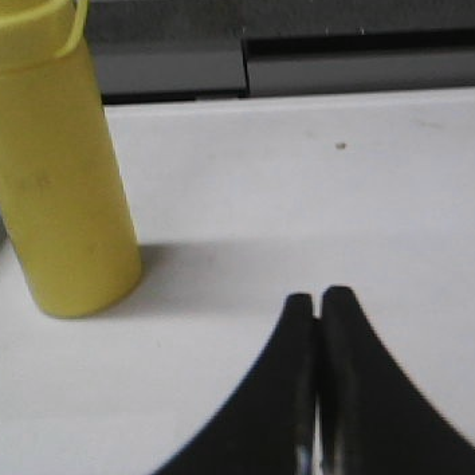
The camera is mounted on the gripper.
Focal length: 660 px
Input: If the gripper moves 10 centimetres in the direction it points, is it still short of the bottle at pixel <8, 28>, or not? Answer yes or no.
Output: yes
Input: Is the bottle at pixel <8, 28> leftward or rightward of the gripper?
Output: Pretty sure it's left.
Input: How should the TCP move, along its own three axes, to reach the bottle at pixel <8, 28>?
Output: It's 13.5 centimetres to the left, 2.4 centimetres up and 18.3 centimetres forward in the gripper's frame.
